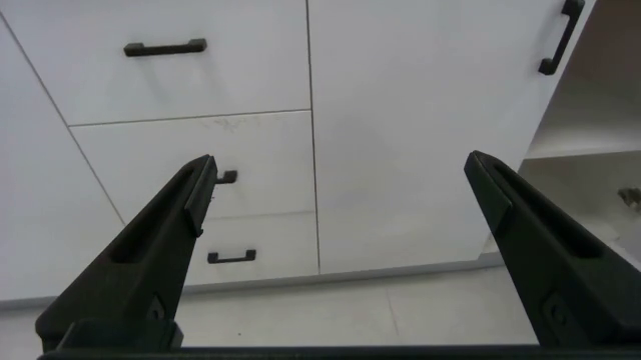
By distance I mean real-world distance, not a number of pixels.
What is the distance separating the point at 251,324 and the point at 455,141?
611mm

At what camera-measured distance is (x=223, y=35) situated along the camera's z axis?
1.430ft

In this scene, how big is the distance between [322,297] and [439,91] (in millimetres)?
571

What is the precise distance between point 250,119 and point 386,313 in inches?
22.93

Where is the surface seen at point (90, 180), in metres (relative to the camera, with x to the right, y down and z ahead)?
(-0.403, -0.007, 0.569)

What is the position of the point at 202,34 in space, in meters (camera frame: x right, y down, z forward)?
(-0.156, -0.201, 0.434)

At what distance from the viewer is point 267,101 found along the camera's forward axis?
494 millimetres

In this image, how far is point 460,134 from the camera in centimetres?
55.5

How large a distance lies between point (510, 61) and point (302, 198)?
402mm

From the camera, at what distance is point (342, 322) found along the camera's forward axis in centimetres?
78.8

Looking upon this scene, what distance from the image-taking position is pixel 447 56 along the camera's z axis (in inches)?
18.52

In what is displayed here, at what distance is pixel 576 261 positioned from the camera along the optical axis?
0.077 m

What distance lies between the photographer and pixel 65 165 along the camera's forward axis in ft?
1.799

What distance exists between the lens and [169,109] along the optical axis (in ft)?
1.627

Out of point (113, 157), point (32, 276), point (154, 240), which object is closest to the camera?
point (154, 240)

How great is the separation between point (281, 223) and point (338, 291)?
302mm

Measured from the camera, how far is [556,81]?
509 mm

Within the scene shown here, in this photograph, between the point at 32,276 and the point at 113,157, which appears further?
the point at 32,276

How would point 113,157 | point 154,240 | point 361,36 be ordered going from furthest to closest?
1. point 113,157
2. point 361,36
3. point 154,240

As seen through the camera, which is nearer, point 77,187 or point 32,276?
point 77,187

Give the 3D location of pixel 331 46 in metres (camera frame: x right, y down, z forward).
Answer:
(0.015, -0.190, 0.449)

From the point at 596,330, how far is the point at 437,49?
1.528 ft

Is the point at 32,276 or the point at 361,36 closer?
the point at 361,36
